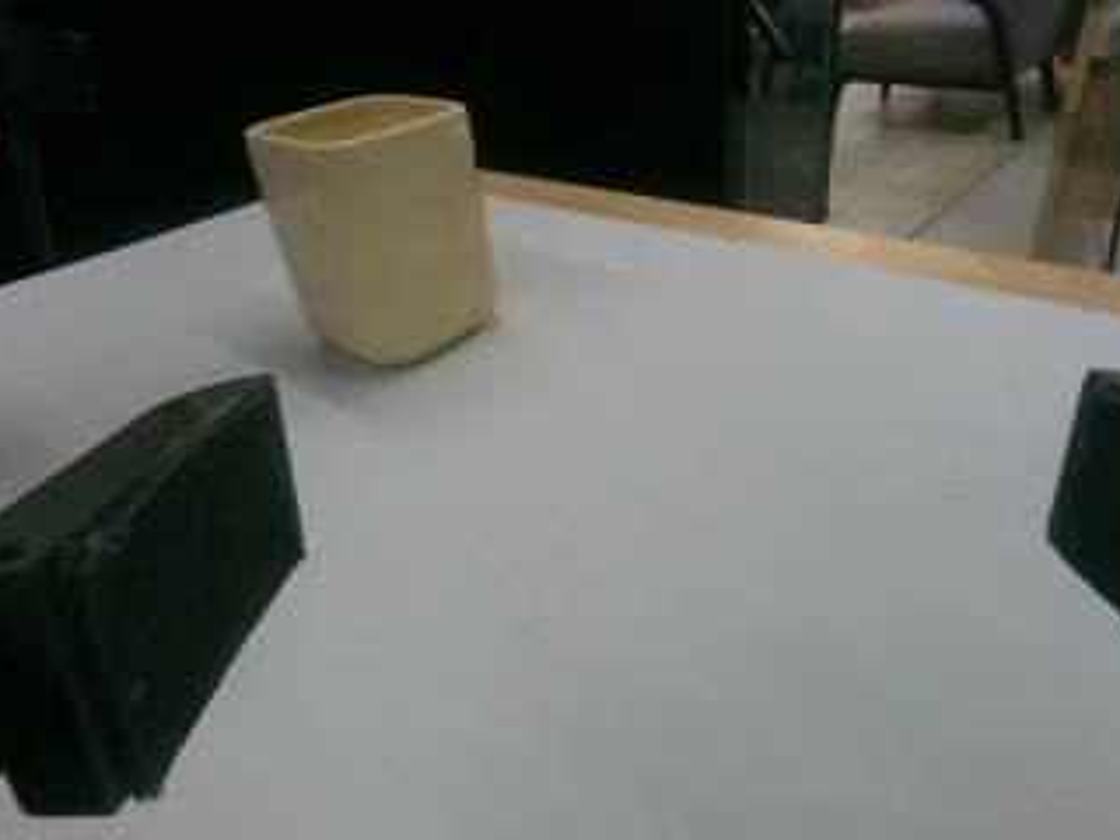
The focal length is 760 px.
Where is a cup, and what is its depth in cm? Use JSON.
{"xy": [365, 162], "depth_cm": 31.8}
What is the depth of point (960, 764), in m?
0.187
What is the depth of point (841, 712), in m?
0.202
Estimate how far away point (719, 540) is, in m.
0.261
